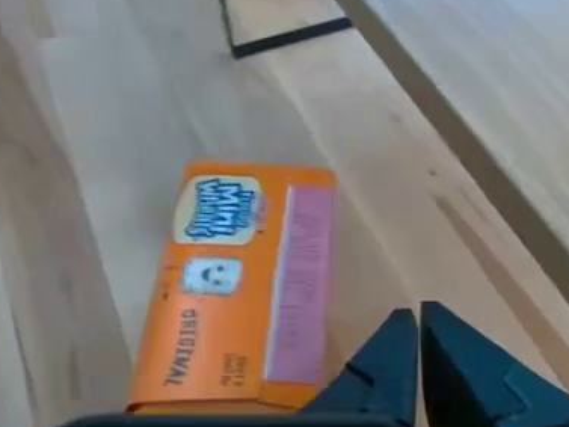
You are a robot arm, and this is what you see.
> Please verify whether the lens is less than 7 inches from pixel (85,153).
No.
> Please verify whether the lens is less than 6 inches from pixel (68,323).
No.
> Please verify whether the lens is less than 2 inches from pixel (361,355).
No.
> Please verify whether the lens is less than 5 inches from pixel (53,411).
No.
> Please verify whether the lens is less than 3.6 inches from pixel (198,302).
No.
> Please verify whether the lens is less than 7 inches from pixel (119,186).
No.
